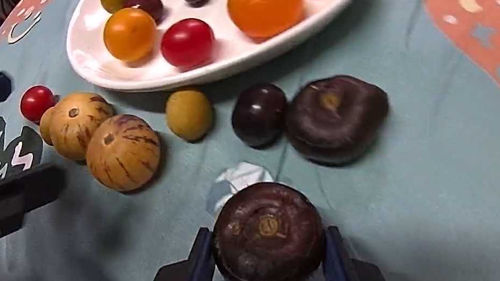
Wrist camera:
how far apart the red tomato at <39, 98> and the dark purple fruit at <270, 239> approx 22.7 centimetres
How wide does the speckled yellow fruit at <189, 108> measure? I'd say 2.5 centimetres.
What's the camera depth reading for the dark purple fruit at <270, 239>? The dark purple fruit at <270, 239> sits about 10.8 centimetres away.
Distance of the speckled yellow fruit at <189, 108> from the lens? The speckled yellow fruit at <189, 108> sits about 16.5 centimetres away.
